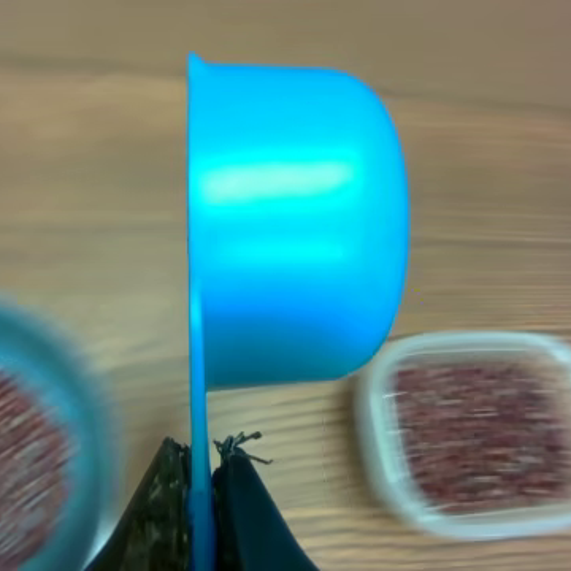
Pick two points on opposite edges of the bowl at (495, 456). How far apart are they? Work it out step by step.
Real span ≈ 12.1 cm
Edges: (482, 332), (505, 537)
Span in pixels = √((505 - 482)² + (537 - 332)²) = 206 px
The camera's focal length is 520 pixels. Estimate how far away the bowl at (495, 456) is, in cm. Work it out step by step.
Depth = focal length × real span / span in pixels = 520 × 12.1 / 206 = 30.5 cm
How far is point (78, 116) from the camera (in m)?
0.429
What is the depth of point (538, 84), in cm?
55.3
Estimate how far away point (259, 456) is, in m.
0.344
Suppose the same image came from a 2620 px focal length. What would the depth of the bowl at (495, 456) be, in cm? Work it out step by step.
Depth = focal length × real span / span in pixels = 2620 × 12.1 / 206 = 153.9 cm
